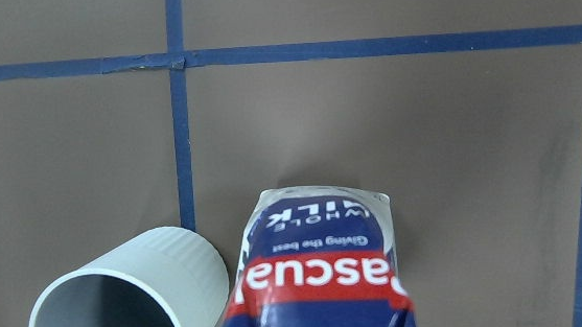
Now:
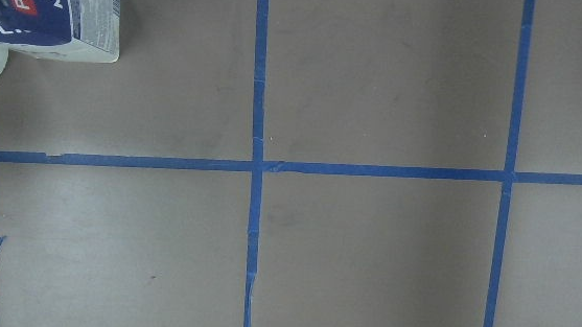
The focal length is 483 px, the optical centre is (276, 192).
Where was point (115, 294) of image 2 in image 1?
out of view
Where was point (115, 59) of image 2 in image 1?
hidden
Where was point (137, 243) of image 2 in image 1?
out of view
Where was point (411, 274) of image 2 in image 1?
out of view
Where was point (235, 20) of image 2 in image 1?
[546, 229]
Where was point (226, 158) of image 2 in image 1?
out of view
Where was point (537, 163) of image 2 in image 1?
out of view
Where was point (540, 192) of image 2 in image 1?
out of view
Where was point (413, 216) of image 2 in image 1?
out of view
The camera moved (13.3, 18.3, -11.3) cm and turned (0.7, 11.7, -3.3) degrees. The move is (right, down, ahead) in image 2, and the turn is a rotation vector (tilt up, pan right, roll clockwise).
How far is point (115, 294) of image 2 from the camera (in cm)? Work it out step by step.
Match in image 1: out of view, so can't triangulate
Depth ≈ 46.1 cm
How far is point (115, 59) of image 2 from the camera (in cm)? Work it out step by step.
Match in image 1: hidden, so can't triangulate
Depth ≈ 41.8 cm
